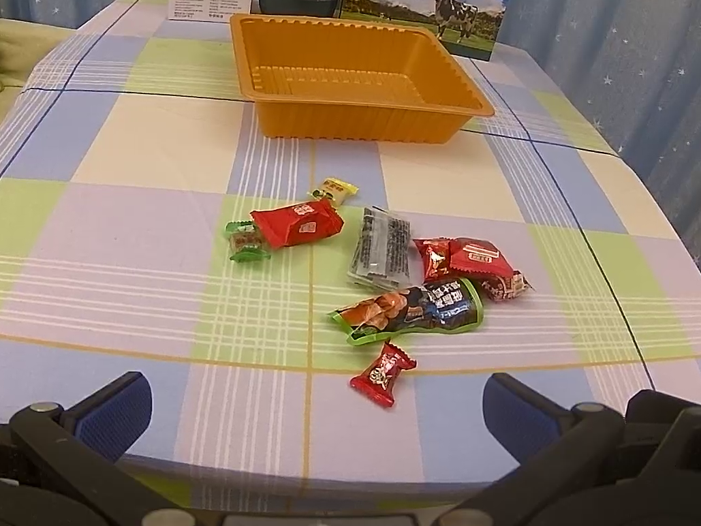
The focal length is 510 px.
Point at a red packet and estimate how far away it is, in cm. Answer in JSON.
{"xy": [314, 220], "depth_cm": 39.9}
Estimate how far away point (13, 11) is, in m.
1.19
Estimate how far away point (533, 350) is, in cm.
36.4
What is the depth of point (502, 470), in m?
0.29
